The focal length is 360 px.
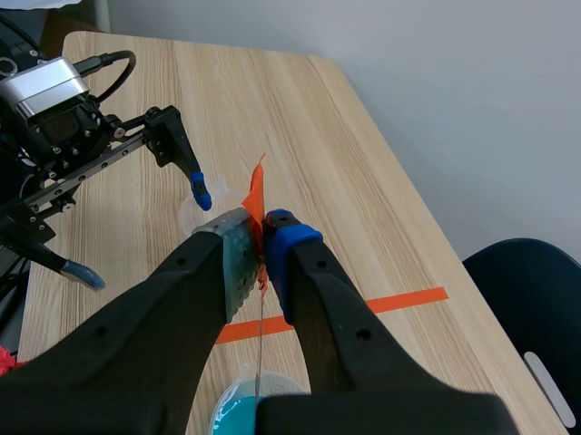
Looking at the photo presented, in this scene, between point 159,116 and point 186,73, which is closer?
point 159,116

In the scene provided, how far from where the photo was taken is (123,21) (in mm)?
1037

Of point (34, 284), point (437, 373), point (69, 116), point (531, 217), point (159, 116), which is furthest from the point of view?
point (531, 217)

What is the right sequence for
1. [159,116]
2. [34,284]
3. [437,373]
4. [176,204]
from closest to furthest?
1. [159,116]
2. [34,284]
3. [437,373]
4. [176,204]

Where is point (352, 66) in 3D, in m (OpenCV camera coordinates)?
(0.144, -0.379, 0.898)

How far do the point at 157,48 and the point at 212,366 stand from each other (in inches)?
25.81

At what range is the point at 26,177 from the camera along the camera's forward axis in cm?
27.1

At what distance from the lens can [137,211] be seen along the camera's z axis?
48.9 cm

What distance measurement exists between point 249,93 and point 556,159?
76.3cm

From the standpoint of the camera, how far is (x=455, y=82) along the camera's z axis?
2.746 feet

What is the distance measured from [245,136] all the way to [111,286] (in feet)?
1.128

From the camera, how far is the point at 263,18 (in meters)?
0.892

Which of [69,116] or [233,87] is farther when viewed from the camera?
[233,87]

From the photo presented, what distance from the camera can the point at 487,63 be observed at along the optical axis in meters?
0.785

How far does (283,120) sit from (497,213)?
733 mm

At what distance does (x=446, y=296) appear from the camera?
52.9 cm

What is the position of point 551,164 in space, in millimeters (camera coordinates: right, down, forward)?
(643, -129, 882)

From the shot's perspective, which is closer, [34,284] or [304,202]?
[34,284]

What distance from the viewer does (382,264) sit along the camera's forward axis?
53.9 cm

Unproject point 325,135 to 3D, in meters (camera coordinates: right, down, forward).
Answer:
(0.058, -0.158, 0.701)

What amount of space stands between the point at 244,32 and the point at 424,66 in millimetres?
470

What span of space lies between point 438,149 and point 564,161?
29.7 cm

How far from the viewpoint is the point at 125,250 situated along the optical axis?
0.450 m
